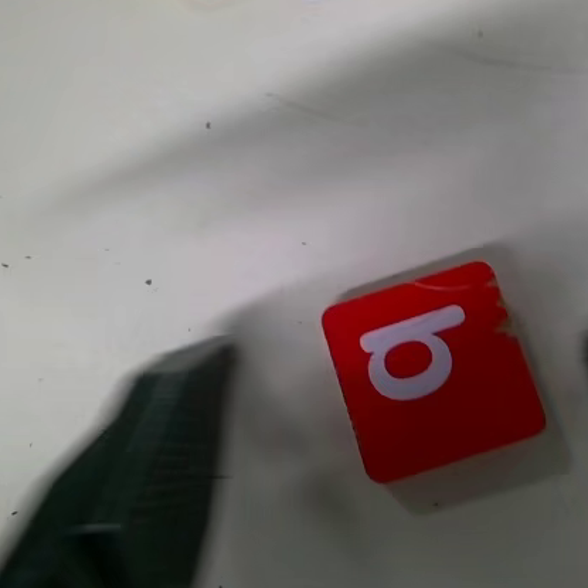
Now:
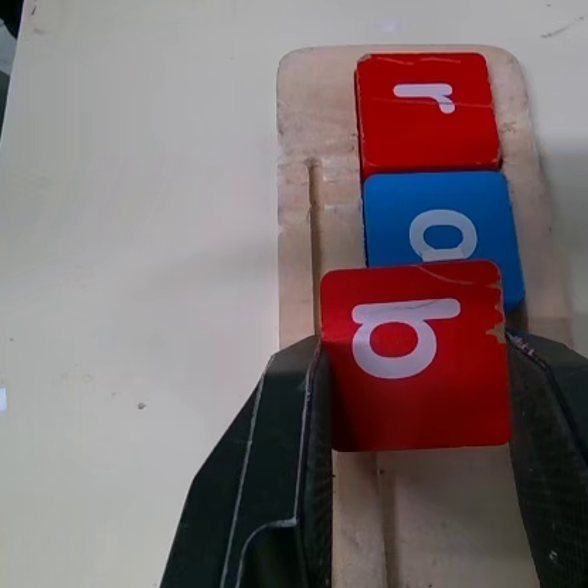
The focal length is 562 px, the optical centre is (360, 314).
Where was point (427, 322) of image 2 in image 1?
moved
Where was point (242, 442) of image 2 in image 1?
on the gripper
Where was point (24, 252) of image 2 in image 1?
out of view
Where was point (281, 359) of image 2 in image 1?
on the gripper
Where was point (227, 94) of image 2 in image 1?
out of view
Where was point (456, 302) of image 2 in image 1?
moved
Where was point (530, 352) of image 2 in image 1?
on the gripper
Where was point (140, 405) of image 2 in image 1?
out of view
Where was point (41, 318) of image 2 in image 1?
out of view
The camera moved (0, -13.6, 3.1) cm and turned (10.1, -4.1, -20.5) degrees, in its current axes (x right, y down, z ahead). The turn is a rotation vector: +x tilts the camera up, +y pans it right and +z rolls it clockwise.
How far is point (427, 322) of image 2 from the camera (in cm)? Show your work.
Match in image 1: it moved, so can't triangulate
Estimated depth ≈ 9.6 cm
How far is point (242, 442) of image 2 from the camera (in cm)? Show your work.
Match in image 1: it moves with the camera, so can't triangulate
Estimated depth ≈ 6.8 cm
